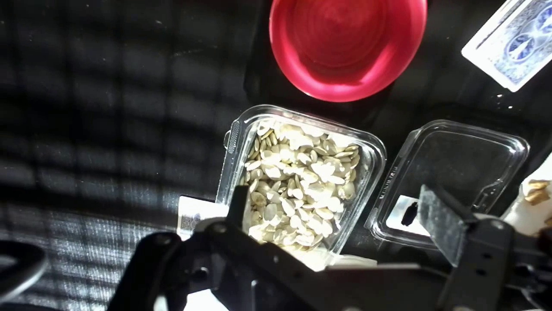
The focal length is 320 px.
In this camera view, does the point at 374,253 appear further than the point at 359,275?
Yes

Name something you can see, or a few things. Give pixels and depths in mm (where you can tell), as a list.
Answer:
- pink bowl (347, 43): 282 mm
- dark bench (117, 86): 327 mm
- glass bowl (319, 125)
- clear lid (457, 151)

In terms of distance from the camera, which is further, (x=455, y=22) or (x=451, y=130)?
(x=451, y=130)

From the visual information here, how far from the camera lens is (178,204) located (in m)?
0.40

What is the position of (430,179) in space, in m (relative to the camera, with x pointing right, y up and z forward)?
(0.172, -0.024, 0.358)

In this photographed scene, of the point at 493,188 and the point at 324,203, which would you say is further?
the point at 493,188

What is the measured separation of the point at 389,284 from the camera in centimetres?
8.9

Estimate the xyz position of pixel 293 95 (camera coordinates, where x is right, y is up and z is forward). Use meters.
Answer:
(0.015, 0.063, 0.320)

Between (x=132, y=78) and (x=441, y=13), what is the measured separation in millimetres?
298

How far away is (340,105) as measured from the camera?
0.32 m

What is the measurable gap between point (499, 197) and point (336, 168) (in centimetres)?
21.2

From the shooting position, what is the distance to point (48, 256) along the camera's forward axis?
18.23 inches

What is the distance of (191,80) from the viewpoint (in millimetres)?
319

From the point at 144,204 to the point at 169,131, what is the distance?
116 millimetres

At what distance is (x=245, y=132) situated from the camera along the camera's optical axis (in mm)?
276

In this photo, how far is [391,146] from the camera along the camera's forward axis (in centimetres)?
34.1

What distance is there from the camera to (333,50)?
0.28 m

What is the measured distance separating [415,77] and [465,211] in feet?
0.69
